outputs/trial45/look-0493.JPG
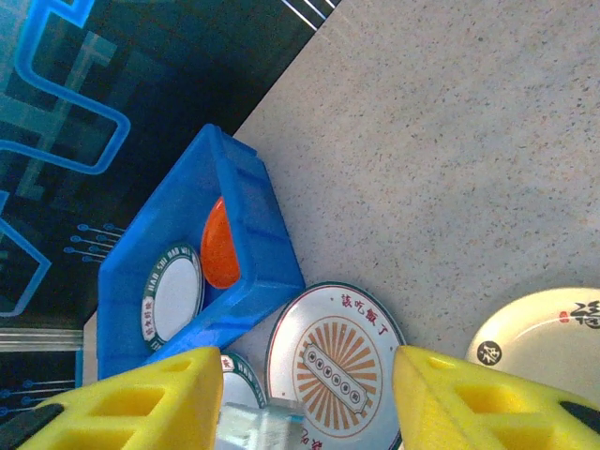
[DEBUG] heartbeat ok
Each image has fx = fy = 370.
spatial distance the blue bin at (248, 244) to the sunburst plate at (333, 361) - 0.144 meters.
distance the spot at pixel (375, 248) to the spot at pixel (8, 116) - 0.510 meters.
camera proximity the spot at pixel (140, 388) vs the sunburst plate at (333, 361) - The spot at pixel (140, 388).
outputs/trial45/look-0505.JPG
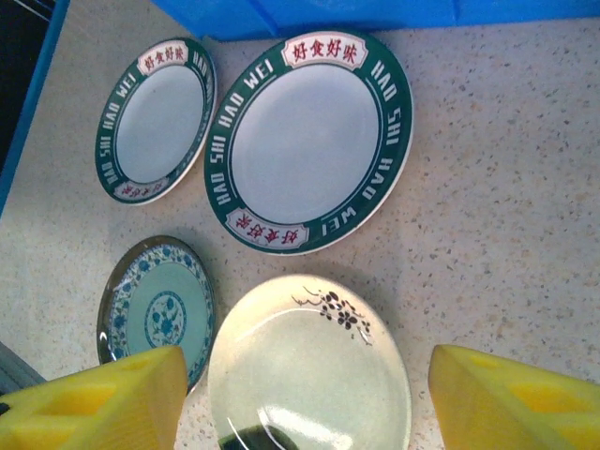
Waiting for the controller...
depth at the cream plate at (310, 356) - 0.257 meters.
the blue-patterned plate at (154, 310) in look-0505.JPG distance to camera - 0.337 meters.
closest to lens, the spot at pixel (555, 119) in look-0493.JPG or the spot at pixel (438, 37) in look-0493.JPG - The spot at pixel (555, 119) in look-0493.JPG.
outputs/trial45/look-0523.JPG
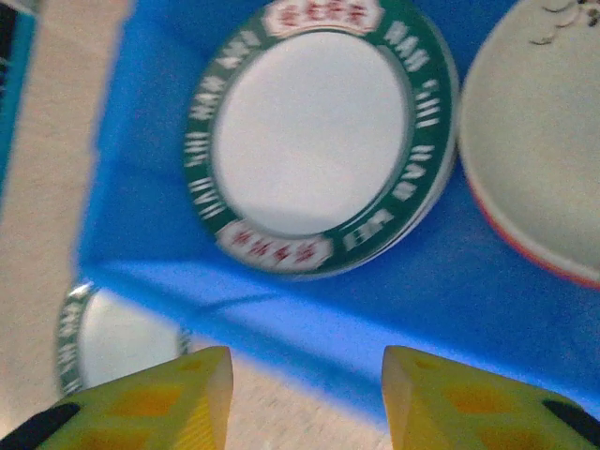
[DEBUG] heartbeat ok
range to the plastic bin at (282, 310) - 0.211 meters.
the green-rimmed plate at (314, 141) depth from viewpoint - 0.238 meters.
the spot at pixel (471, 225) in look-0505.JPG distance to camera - 0.223 meters.
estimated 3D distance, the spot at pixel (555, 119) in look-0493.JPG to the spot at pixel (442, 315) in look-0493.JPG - 0.178 meters.
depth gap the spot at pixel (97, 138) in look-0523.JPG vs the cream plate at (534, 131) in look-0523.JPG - 0.045 meters.
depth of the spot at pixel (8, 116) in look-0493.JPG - 0.486 meters.
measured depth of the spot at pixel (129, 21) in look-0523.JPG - 0.221 meters.
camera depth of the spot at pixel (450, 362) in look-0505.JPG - 0.081 meters.
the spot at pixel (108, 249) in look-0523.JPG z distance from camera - 0.229 meters.
